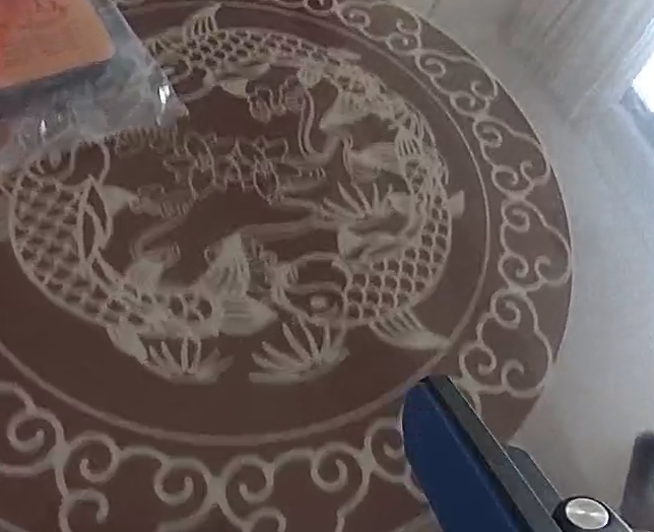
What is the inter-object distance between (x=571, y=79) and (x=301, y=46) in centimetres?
19.6

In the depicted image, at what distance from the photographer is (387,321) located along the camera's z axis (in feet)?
0.876

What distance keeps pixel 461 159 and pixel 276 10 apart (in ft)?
0.444

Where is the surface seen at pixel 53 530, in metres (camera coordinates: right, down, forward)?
(-0.090, 0.095, 0.189)

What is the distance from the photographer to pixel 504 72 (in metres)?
0.374

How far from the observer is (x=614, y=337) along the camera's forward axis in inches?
11.91

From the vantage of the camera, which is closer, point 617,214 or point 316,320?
point 316,320

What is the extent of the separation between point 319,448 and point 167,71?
19.5cm

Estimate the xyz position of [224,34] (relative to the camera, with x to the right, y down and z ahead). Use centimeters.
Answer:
(-5.2, -12.5, 32.0)

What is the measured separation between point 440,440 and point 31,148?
0.722ft

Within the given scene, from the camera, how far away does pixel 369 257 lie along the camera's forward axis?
0.917 ft

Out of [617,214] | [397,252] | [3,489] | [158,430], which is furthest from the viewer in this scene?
[617,214]

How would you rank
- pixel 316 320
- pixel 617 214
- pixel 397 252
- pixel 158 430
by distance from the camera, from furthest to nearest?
1. pixel 617 214
2. pixel 397 252
3. pixel 316 320
4. pixel 158 430

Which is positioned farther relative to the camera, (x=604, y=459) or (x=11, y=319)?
(x=604, y=459)

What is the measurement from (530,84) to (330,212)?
184mm

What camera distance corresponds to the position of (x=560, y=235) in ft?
1.056

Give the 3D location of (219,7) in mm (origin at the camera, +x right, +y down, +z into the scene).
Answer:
(-56, -146, 330)

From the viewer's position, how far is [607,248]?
330 mm

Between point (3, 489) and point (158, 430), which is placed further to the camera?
point (158, 430)

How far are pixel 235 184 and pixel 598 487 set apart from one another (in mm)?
221

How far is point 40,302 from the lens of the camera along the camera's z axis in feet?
0.737

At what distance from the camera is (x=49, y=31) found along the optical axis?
273 mm

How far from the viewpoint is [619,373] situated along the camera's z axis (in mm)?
294
